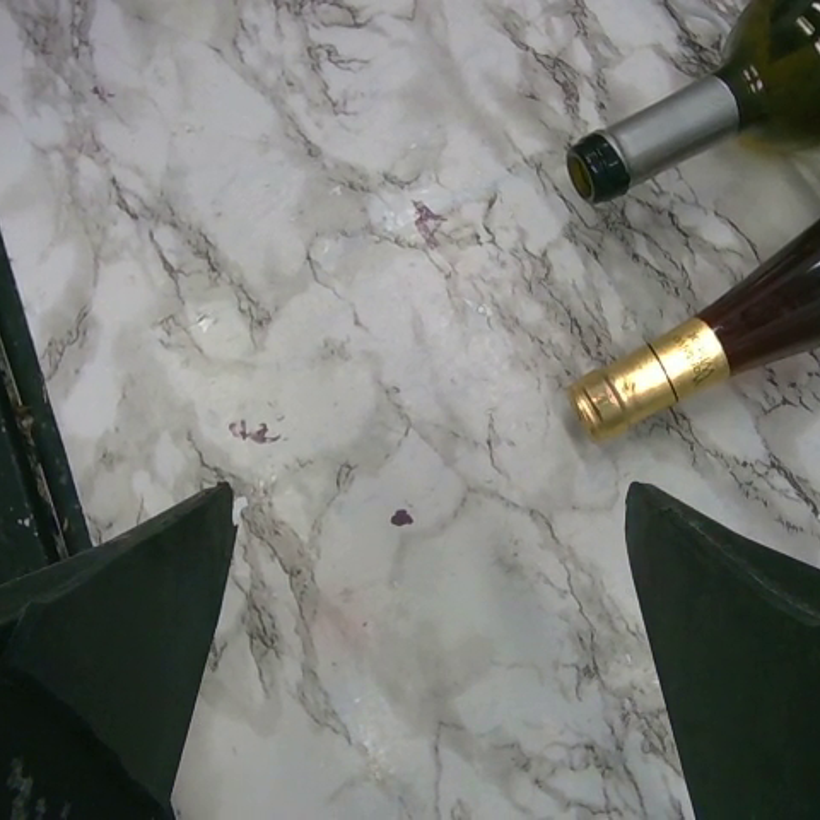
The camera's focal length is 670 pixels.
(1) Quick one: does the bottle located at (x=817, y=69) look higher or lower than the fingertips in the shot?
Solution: higher
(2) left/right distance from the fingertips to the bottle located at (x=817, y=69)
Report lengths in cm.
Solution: 15.5 cm right
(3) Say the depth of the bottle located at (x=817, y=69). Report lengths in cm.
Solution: 26.9 cm
